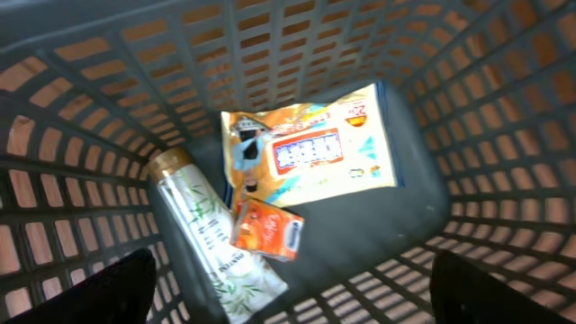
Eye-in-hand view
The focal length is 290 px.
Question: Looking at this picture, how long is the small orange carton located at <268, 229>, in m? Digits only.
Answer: 0.077

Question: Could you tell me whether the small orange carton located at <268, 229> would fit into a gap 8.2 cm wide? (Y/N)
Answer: Y

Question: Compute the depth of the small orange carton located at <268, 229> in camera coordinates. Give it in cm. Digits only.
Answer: 32.7

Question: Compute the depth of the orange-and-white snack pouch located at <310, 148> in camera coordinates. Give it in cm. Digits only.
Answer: 35.3

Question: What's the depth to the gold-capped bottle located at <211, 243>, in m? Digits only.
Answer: 0.323

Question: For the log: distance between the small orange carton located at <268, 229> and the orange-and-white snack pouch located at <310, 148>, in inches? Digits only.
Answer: 4.2

